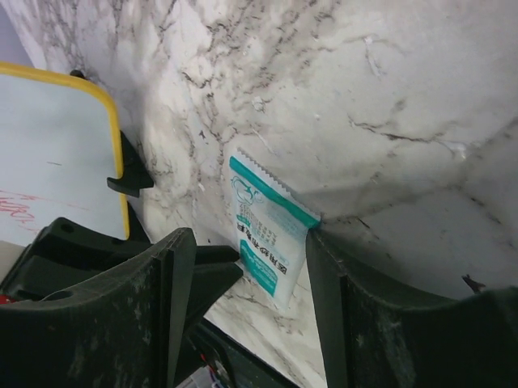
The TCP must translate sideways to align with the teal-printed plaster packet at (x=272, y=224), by 0.5 inches right.
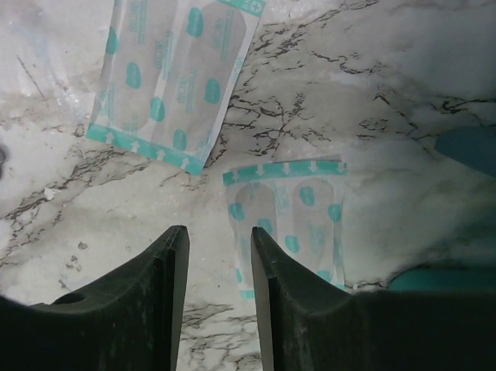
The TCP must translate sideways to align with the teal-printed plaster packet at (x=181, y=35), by 0.7 inches left.
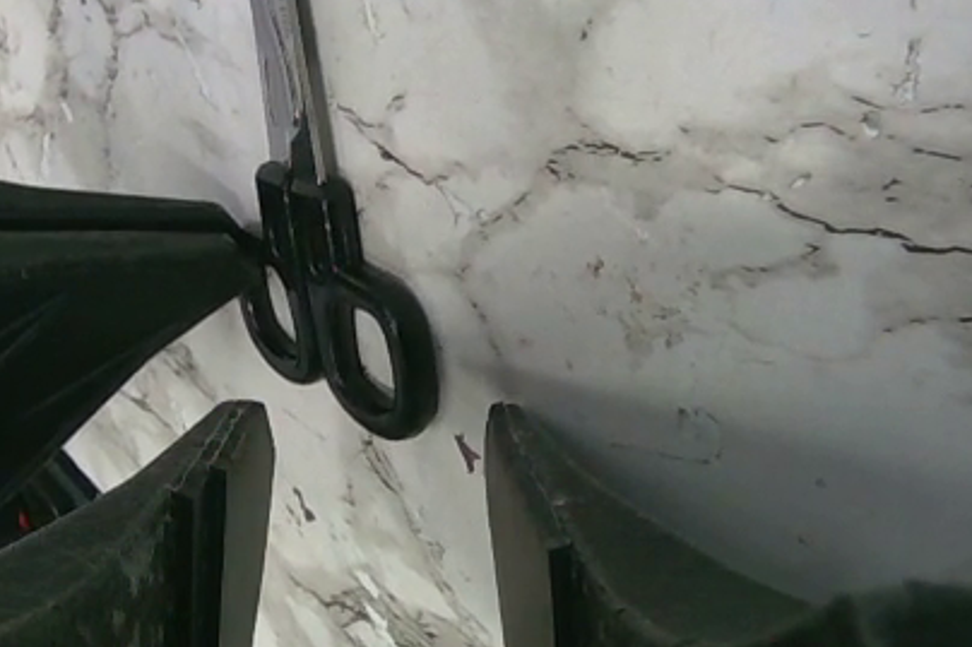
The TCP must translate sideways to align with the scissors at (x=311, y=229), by 0.5 inches left.
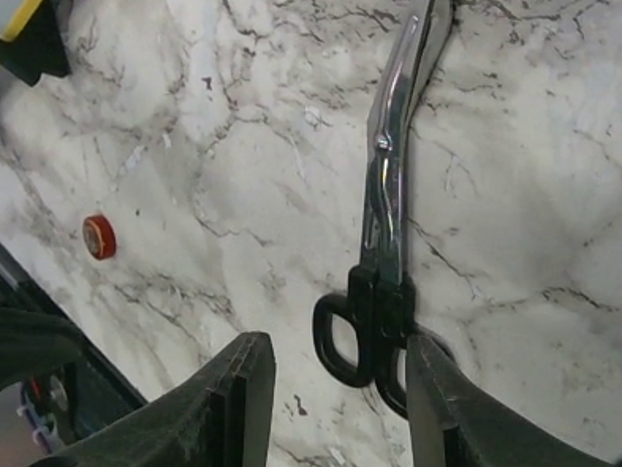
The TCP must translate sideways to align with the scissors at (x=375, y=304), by 0.4 inches right.
